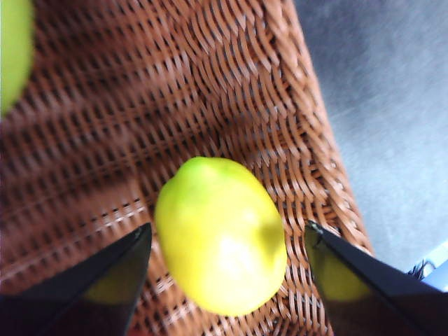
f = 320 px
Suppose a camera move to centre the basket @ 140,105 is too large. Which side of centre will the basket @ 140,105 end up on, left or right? right
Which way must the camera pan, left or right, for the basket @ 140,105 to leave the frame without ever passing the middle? right
